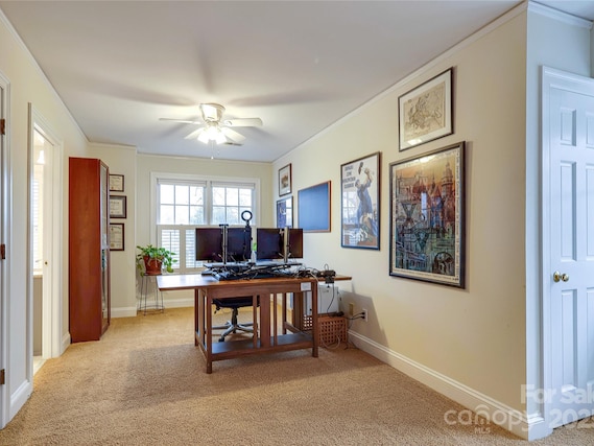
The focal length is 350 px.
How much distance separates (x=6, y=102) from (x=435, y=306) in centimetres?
320

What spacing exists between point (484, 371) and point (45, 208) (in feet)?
13.2

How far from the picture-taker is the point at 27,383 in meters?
2.48

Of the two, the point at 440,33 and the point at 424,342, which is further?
the point at 424,342

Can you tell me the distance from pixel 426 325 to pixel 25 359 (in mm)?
2986

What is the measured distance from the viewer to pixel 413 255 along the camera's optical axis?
279cm

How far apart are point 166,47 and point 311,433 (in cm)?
270

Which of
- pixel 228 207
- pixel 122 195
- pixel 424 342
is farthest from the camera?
pixel 228 207

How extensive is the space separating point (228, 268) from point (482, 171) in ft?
7.61

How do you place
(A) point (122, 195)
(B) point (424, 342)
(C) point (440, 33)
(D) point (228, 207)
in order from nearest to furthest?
(C) point (440, 33)
(B) point (424, 342)
(A) point (122, 195)
(D) point (228, 207)

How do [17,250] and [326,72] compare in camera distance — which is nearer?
[17,250]

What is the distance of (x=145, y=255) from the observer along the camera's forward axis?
522 centimetres

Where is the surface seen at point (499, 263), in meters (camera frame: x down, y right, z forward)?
(0.25, 1.25, 2.14)

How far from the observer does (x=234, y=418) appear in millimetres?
2220

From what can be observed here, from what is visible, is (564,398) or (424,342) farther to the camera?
(424,342)

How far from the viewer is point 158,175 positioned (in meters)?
5.66

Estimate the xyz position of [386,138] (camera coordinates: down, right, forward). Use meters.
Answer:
(-0.78, 0.82, 3.18)

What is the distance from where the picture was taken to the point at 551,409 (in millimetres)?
2071

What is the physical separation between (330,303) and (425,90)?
2.35m

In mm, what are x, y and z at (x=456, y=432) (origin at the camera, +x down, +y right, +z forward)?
(1239, 943, 2051)

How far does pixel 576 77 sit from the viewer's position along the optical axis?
216 cm

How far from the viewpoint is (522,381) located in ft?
6.59

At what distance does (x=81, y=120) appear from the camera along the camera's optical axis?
12.9 ft
